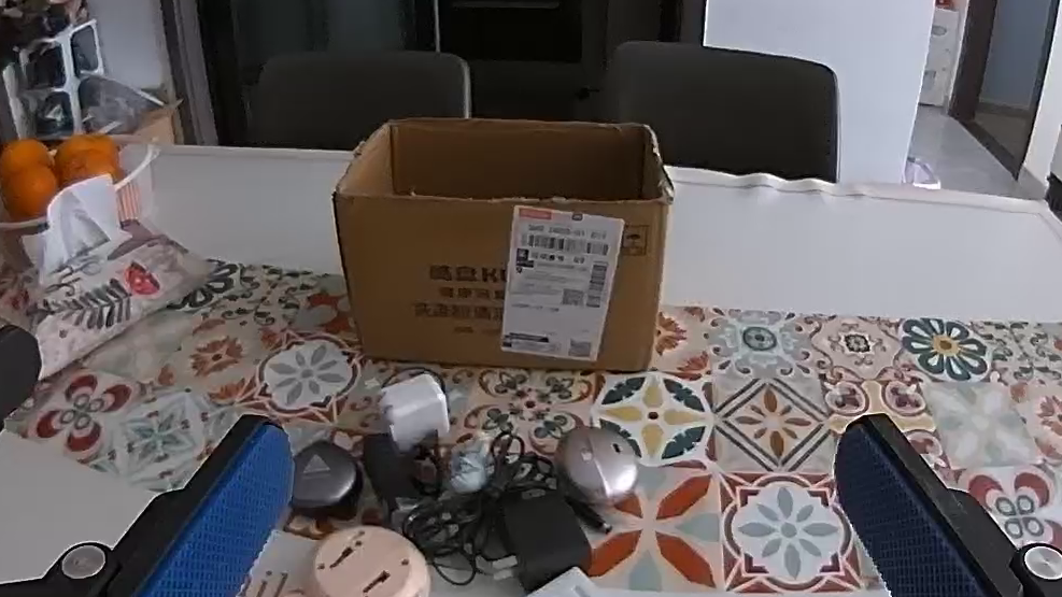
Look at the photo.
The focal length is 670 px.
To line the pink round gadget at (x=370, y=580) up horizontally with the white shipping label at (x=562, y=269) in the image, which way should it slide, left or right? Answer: Right
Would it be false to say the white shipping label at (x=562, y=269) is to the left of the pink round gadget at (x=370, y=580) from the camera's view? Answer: Yes
